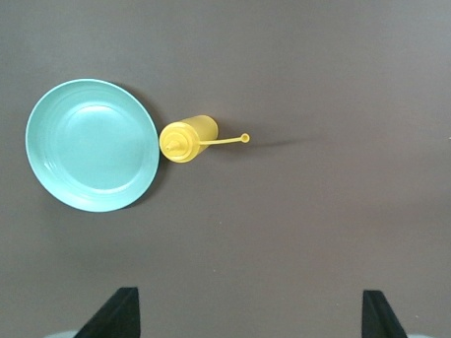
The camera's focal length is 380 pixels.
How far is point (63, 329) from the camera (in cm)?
64.3
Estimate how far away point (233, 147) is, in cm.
58.3
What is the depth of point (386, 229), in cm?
60.8
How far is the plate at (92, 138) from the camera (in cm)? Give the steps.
True span ≈ 19.8 cm
Edges: (92, 79), (92, 211)
Span in the image = 211 - 79 = 132 px
Depth = focal length * true span / span in the image = 380 * 19.8 / 132 = 57.0 cm
